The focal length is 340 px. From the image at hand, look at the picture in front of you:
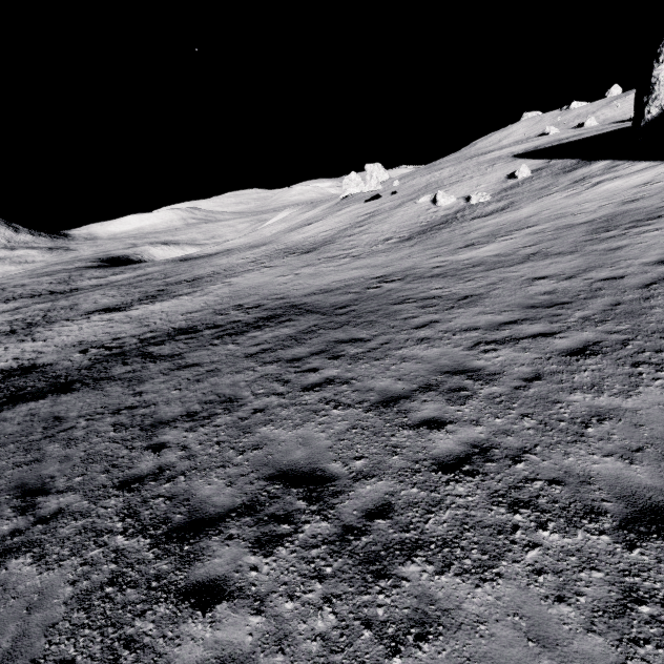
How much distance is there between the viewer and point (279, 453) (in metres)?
6.19

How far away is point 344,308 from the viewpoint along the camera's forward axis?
14.5m

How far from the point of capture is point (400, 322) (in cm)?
1116

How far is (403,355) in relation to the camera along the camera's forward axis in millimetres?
8801

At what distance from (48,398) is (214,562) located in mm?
11660

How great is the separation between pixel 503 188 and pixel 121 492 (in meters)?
33.5

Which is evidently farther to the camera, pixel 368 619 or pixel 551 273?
pixel 551 273

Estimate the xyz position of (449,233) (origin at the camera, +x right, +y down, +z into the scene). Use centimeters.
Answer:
(811, -679, 2331)

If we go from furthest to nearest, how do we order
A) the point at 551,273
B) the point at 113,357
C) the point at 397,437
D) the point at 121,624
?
the point at 113,357 > the point at 551,273 > the point at 397,437 > the point at 121,624

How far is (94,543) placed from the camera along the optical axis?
16.6ft

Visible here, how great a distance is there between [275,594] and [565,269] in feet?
41.6

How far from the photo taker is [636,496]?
392 centimetres

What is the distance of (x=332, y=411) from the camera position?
23.3 ft

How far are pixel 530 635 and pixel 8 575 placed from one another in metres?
6.73

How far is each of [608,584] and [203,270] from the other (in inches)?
1928

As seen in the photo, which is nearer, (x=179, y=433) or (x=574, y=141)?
(x=179, y=433)

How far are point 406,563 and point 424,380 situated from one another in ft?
13.5

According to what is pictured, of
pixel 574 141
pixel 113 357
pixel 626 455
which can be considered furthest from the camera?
pixel 574 141

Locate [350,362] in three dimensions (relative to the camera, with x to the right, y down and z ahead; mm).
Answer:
(503, 851, 9202)

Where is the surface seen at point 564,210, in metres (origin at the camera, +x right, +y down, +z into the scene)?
(12.75, -6.64, 18.48)

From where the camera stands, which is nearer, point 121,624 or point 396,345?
point 121,624

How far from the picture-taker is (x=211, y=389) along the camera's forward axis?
31.9 ft

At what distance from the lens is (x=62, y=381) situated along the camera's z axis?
13.8 meters
